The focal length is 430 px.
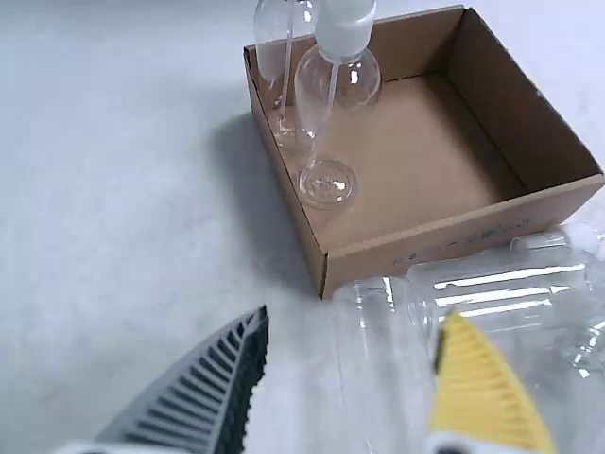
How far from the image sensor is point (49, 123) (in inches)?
11.90

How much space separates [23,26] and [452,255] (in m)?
0.395

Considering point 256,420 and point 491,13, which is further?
point 491,13

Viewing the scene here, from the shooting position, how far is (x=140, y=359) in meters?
0.219

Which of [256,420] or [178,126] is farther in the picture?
[178,126]

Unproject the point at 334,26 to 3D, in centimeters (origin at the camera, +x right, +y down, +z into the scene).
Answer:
(1.3, -8.7, 18.6)

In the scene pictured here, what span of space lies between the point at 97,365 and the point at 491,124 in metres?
0.290

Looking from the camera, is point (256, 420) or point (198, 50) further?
point (198, 50)

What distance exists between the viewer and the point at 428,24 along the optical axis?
0.298 metres

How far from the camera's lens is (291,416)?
0.206m

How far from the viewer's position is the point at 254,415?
207 millimetres

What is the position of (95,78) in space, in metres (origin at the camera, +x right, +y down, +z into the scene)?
(-0.159, -0.114, 0.327)

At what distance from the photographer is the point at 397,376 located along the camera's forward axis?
21.6cm

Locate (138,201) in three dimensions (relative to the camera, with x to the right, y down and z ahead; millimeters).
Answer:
(-104, -16, 268)

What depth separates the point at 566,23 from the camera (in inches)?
14.52

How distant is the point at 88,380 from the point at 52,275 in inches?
2.61

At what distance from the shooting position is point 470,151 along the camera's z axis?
298mm

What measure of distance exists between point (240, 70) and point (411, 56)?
131mm

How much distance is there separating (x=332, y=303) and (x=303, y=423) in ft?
0.204

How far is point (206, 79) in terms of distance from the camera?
12.91 inches

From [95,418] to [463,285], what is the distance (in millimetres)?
202
